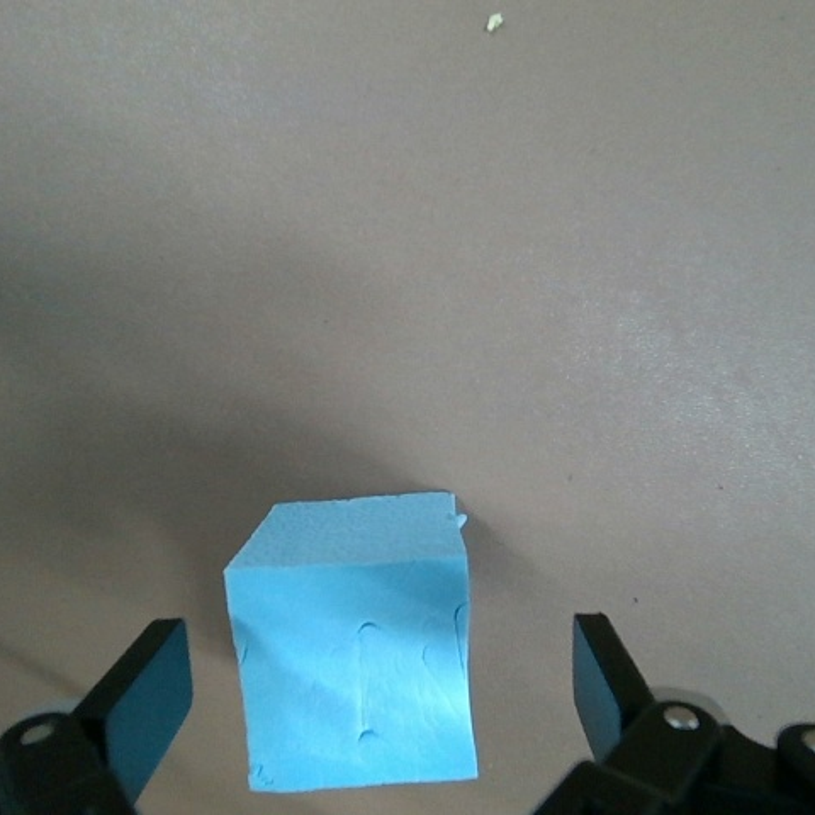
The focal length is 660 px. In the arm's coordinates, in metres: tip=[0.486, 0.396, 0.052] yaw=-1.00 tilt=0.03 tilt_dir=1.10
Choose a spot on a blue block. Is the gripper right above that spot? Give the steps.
Blue block: pixel (357, 642)
Spot straight below the gripper: (385, 649)
Error right in the picture ≈ -0.004 m
Error up in the picture ≈ 0.012 m
Picture right, in the arm's axes = (cos(yaw), sin(yaw)) = (cos(-1.00), sin(-1.00)) = (0.540, -0.841)
Picture up, in the arm's axes = (-sin(yaw), cos(yaw)) = (0.841, 0.540)
Move = error right × picture right + error up × picture up = -0.004 × (0.540, -0.841) + 0.012 × (0.841, 0.540) = (0.008, 0.010) m
Target = tip + move = (0.486, 0.396) + (0.008, 0.010) = (0.494, 0.406) m
Distance to move = √(0.008² + 0.010²) = 0.013 m
Lined up (within 0.02 m)? 0.013 < 0.02, so yes
